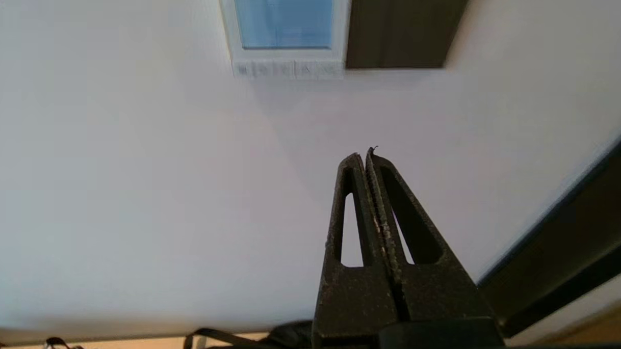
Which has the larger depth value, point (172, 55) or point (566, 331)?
Point (566, 331)
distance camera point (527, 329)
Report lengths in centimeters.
83.3 centimetres
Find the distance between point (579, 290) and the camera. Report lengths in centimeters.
67.0 centimetres
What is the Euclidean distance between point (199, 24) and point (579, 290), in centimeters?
85.4 centimetres
